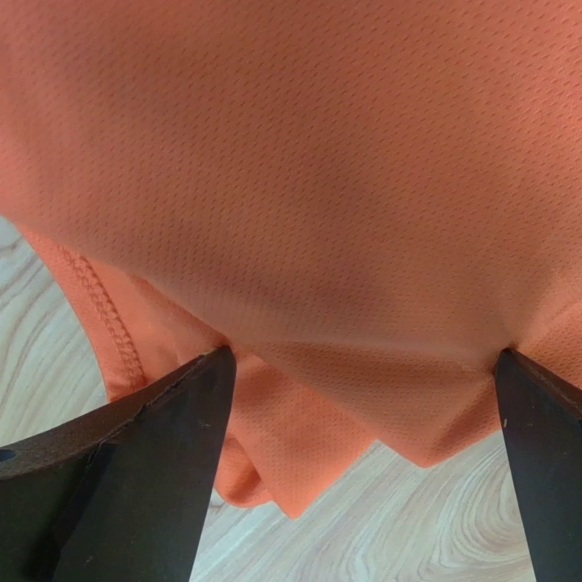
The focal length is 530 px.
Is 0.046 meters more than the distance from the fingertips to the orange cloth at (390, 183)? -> no
